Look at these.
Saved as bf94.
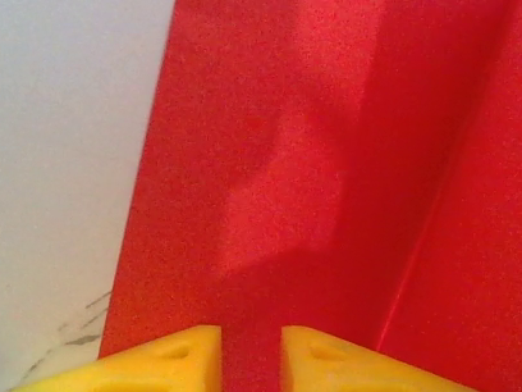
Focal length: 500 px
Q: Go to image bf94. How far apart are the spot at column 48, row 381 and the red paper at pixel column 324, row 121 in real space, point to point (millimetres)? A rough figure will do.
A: Approximately 58 mm.
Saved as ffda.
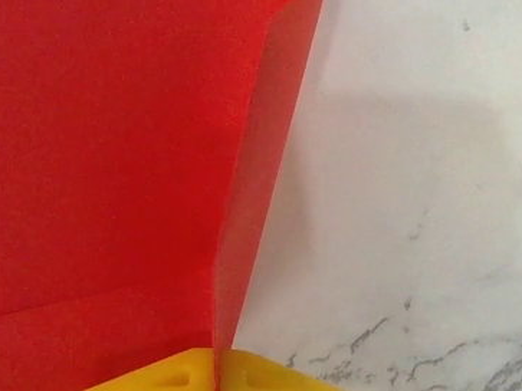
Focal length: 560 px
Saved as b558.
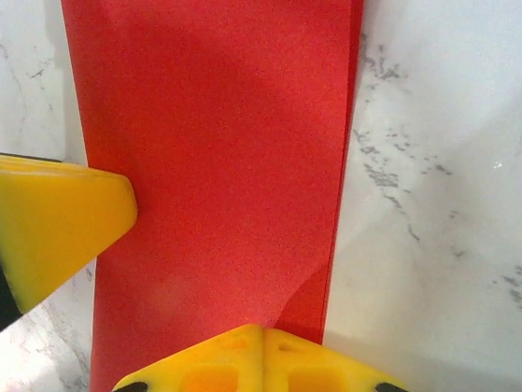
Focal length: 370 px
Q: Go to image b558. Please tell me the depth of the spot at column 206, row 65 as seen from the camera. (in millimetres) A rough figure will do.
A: Approximately 79 mm.
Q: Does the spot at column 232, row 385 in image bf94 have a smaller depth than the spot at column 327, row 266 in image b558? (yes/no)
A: No.
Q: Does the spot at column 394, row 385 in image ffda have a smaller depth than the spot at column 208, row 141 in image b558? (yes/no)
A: No.
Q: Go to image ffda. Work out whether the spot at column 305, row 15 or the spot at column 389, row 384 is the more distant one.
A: The spot at column 305, row 15.
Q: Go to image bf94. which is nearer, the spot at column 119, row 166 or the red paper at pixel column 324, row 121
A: The spot at column 119, row 166.
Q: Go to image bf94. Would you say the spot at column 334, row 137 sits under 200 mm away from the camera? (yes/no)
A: Yes.
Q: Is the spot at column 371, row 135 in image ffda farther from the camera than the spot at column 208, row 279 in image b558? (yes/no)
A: Yes.
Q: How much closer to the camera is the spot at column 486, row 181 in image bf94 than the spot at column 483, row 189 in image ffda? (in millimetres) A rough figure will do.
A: 33 mm.
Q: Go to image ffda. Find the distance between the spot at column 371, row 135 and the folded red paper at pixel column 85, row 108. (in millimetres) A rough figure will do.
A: Approximately 61 mm.
